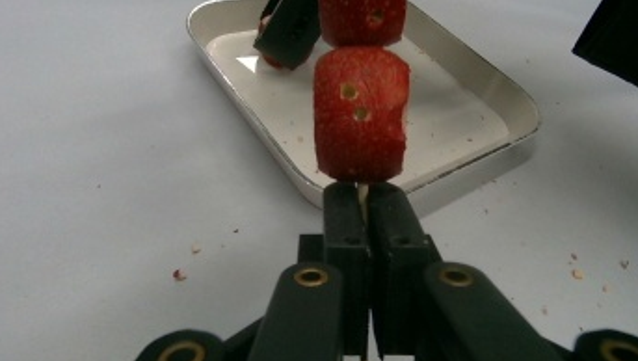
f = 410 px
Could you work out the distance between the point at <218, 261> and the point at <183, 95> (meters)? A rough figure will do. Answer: 0.09
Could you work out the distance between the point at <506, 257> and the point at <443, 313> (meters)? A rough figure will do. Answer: 0.12
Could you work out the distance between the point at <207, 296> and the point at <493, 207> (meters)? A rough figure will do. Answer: 0.13
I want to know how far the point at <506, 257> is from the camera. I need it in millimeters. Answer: 168
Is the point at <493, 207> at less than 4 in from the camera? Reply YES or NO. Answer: NO.
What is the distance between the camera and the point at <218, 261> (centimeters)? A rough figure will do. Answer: 14
